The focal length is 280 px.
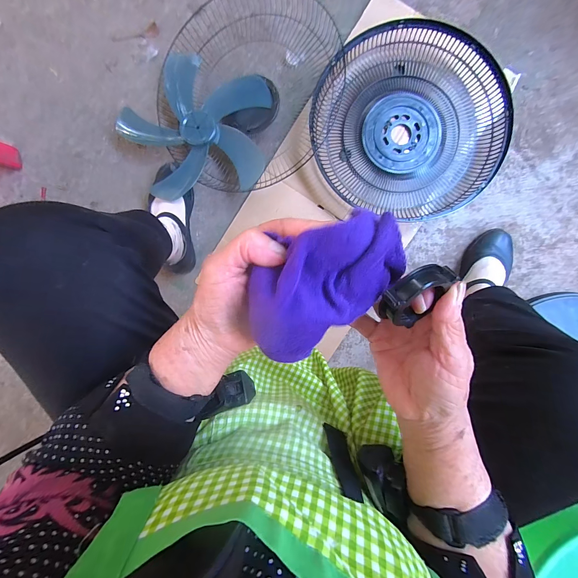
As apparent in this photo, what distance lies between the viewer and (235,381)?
11.00 inches

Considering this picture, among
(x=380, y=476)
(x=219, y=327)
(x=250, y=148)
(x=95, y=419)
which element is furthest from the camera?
(x=250, y=148)

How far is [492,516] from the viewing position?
223 millimetres

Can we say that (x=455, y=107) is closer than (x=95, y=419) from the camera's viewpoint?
No

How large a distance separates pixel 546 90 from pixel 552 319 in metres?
0.517

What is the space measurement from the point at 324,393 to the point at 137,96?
759 millimetres

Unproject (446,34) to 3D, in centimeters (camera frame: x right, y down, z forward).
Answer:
(33.2, -53.7, 58.3)

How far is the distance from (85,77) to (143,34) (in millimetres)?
165

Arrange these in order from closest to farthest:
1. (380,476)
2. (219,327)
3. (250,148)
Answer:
(219,327)
(380,476)
(250,148)

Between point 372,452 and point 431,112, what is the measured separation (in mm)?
693

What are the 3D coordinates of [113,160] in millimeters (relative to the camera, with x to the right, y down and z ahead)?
(-411, -301, 646)

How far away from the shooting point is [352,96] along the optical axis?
615 mm

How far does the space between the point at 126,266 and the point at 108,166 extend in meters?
0.535

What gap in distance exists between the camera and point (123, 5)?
624 mm

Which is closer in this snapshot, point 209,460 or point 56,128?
point 209,460

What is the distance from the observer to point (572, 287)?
64.1 centimetres

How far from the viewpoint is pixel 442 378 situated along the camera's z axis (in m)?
0.192

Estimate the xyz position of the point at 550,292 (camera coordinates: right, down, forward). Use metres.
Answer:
(0.607, 0.009, 0.639)

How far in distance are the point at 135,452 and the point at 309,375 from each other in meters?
0.248

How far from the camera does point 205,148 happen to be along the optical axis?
59.5cm

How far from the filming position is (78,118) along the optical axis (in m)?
0.640

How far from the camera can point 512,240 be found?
632 mm

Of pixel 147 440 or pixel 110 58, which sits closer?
pixel 147 440
